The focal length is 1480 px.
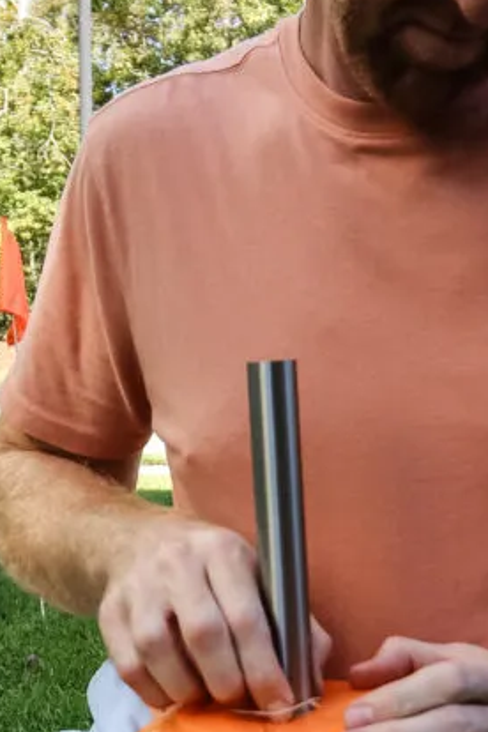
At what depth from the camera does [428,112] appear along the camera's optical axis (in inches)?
64.2

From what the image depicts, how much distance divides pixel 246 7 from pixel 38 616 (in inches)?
993

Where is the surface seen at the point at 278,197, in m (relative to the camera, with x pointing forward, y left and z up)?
(1.72, -0.04, 0.19)

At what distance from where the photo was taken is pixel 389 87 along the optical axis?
1629mm

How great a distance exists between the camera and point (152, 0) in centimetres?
2999

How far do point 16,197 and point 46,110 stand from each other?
174 centimetres

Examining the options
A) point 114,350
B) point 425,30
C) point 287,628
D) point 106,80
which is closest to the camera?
point 287,628

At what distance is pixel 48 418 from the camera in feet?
6.57

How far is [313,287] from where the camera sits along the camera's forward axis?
1.66m

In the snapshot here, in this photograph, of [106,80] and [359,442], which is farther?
[106,80]

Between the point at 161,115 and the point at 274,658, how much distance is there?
79cm

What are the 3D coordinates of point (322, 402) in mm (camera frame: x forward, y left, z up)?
(1607, -85, -40)

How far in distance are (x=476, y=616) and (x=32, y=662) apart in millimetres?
3321

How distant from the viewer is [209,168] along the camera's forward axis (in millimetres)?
1784

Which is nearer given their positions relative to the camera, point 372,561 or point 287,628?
point 287,628

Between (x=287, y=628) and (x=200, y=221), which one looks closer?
(x=287, y=628)

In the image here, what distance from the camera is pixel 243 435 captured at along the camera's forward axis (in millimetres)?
1665

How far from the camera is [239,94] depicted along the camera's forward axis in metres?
1.83

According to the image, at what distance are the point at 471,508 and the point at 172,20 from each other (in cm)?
2983

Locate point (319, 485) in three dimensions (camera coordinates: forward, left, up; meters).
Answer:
(1.60, -0.08, -0.13)

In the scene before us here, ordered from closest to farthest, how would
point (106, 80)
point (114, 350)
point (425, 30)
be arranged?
point (425, 30) < point (114, 350) < point (106, 80)

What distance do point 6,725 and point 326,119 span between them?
2590mm

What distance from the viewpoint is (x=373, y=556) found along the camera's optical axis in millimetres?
1585
